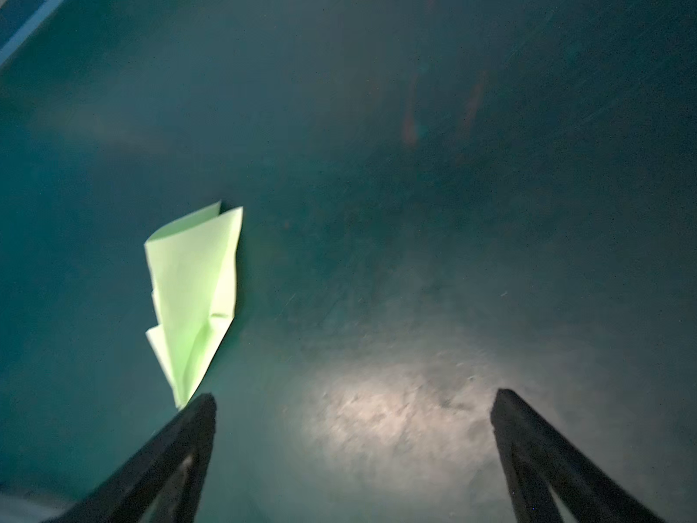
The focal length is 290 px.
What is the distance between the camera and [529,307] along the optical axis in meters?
0.200

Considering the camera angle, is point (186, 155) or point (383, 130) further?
point (186, 155)

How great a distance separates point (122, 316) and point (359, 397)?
32.7 cm

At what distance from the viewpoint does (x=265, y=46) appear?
0.283m

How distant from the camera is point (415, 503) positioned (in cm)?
23.2

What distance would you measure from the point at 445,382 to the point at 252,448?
19.9cm

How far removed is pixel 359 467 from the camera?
0.819 ft

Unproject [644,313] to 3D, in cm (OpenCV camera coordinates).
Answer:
(17.6, 2.9, 17.7)

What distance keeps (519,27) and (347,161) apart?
15.1 cm

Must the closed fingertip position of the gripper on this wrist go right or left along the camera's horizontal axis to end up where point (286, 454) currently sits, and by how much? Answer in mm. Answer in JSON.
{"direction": "left", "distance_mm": 55}

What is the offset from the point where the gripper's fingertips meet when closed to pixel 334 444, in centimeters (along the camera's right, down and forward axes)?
(-1.0, 10.1, 16.1)

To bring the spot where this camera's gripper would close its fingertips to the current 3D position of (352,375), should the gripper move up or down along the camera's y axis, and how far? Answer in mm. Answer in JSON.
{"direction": "down", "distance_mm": 43}

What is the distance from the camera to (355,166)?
0.247 meters

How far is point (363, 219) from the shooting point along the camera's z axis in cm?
24.5

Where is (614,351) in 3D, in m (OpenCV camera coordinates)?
(0.163, 0.051, 0.183)

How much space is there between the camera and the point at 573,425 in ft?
0.630

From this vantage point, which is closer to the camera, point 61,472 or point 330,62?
point 330,62

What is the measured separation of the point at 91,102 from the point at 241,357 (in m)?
0.416

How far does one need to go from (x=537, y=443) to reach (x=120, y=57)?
1.824ft

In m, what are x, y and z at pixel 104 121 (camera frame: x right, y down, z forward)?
(-0.338, -0.182, 0.393)

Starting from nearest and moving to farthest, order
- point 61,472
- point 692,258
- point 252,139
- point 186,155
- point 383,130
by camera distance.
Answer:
point 692,258
point 383,130
point 252,139
point 186,155
point 61,472

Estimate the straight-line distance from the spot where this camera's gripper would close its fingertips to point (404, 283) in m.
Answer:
0.146

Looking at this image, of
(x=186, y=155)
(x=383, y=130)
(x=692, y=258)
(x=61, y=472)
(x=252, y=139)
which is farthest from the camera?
(x=61, y=472)

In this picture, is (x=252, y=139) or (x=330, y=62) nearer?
(x=330, y=62)

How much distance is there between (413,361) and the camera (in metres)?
0.231

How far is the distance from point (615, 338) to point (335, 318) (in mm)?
189

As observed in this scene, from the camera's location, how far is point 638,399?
0.588 ft
